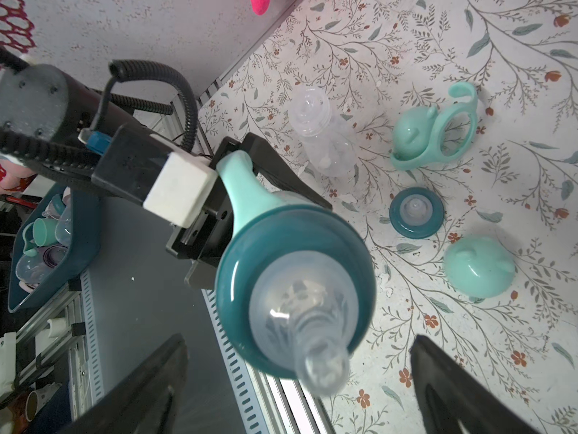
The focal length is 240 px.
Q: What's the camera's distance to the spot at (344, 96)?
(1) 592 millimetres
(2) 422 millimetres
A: 2
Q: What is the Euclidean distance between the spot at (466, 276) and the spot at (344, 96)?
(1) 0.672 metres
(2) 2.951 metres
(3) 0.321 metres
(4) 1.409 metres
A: 3
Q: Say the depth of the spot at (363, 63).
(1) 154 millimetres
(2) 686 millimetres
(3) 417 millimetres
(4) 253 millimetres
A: 3
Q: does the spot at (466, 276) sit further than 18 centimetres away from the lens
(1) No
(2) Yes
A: 2
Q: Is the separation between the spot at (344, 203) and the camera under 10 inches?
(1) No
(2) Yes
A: 1
